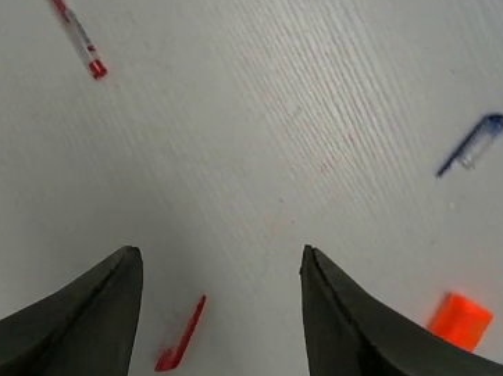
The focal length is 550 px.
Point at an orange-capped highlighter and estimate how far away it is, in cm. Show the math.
Location: (460, 322)
Edge pixels: (439, 309), (482, 334)
Span in the image = √((482 − 439)² + (334 − 309)²) = 50 px
Physical span ≈ 2.7 cm
Distance from the camera = focal length × physical span / span in the image = 550 × 2.7 / 50 = 29.7 cm
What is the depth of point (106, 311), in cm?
11.0
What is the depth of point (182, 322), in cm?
31.5
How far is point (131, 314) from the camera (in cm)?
13.7
